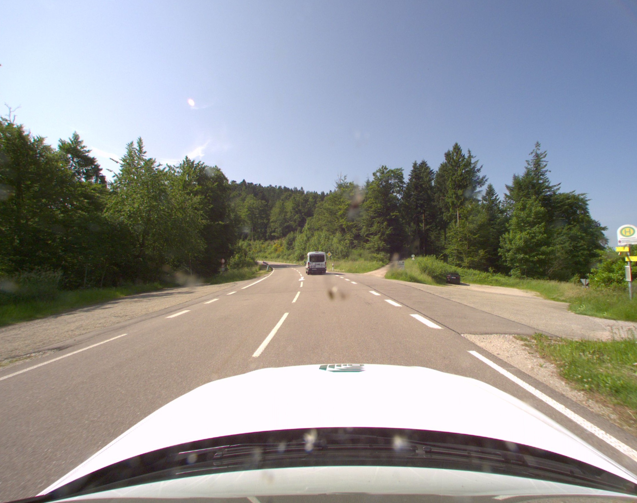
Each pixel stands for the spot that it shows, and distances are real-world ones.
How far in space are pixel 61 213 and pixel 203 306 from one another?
25430 mm

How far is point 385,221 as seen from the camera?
61.3 meters

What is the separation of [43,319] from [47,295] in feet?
14.8

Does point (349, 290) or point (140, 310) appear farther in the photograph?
point (349, 290)

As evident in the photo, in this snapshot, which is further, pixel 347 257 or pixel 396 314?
pixel 347 257

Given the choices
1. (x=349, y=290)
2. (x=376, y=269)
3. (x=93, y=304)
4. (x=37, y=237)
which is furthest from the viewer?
(x=376, y=269)

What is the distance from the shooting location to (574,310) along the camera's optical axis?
378 inches

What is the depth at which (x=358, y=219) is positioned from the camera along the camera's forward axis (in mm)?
65945

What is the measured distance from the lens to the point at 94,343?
608 cm

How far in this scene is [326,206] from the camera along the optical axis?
249 ft

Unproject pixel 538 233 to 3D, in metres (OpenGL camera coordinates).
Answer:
(33.44, 2.78, -39.43)

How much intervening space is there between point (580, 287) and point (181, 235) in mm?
39498

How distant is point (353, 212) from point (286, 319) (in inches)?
2586

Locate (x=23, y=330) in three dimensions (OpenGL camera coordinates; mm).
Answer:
(-9221, -2466, -9328)

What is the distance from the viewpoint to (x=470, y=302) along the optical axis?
1017 centimetres

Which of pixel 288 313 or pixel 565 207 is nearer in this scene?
pixel 288 313

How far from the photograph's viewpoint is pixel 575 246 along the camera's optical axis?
1960 inches

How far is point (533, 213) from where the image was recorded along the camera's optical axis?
40.1 meters

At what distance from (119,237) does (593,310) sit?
3363 centimetres

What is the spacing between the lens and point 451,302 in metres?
10.0

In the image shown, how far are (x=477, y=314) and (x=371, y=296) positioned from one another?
14.2ft

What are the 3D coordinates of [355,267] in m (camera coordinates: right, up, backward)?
(5.87, -2.40, -42.14)

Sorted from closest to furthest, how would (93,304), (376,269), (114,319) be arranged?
(114,319) < (93,304) < (376,269)
